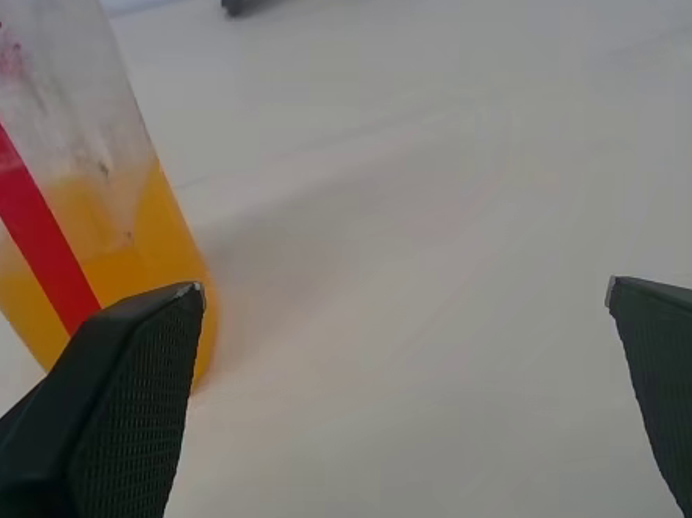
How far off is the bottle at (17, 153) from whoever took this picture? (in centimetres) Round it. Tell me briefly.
Close to 14 centimeters.
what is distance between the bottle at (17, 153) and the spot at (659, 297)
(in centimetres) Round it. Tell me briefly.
I'd say 14 centimeters.
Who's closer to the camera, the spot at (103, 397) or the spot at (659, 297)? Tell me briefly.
The spot at (103, 397) is closer to the camera.
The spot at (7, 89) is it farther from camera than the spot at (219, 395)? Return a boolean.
false
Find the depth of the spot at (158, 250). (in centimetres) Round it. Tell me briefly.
17 centimeters, roughly.
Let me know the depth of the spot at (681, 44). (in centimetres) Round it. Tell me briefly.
Close to 31 centimeters.
